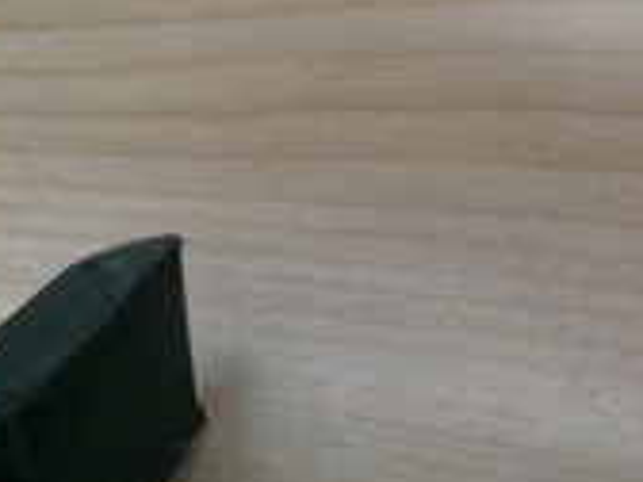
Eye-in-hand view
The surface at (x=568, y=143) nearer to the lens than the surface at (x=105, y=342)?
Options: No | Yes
No

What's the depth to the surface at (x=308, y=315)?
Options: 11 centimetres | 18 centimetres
11 centimetres

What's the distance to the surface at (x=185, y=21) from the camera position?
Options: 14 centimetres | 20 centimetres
14 centimetres

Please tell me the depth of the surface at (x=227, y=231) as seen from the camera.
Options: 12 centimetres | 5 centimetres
12 centimetres

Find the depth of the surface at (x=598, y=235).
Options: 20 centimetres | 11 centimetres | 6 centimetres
11 centimetres

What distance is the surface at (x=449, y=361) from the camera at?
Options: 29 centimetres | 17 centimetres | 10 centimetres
10 centimetres

